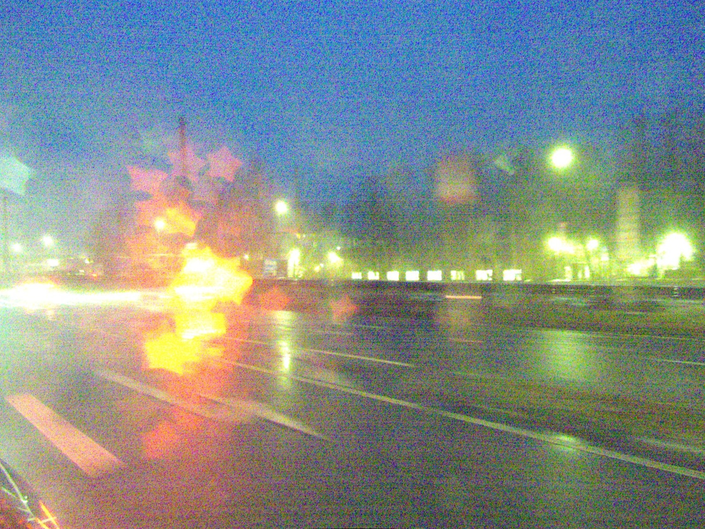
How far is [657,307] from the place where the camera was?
11.2 m

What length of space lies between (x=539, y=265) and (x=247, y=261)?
47.5m

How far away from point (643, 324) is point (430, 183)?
43120 millimetres

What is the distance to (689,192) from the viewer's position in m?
44.2

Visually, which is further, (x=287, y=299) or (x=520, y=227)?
(x=520, y=227)

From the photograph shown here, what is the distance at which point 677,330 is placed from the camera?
9700 millimetres

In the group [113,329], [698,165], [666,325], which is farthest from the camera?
[698,165]

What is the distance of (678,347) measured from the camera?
972 centimetres

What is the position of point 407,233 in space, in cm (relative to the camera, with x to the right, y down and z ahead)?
(753, -414, 5963)

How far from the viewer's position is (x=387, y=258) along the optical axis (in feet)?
185

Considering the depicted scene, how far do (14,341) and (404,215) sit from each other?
52314 millimetres

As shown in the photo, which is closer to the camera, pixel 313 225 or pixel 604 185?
pixel 604 185

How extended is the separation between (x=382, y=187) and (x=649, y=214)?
1186 inches

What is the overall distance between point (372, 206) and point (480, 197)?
14722mm

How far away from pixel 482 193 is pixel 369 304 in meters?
34.7

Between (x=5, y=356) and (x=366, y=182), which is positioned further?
(x=366, y=182)

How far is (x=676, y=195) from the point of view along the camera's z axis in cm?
4361

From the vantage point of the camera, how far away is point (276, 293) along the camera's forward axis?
22368mm

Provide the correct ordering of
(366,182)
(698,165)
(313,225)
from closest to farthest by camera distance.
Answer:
(698,165) → (366,182) → (313,225)

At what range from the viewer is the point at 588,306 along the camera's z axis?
12.8 m

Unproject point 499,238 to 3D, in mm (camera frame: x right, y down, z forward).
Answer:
(15163, -2633, 44874)

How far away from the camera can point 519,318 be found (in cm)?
1215

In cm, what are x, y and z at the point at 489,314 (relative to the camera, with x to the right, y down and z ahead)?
(402, 143, 1285)
